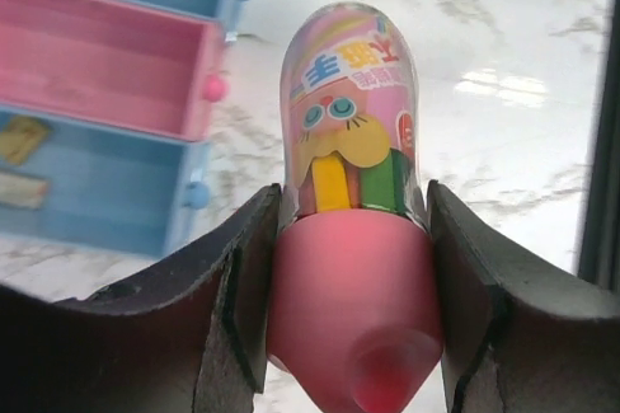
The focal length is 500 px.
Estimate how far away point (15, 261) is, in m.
0.348
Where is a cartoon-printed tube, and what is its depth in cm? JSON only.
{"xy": [355, 315], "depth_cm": 10.1}
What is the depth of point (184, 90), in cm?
37.0
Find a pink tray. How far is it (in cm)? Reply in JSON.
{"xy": [32, 46], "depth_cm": 35.1}
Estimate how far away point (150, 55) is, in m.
0.365
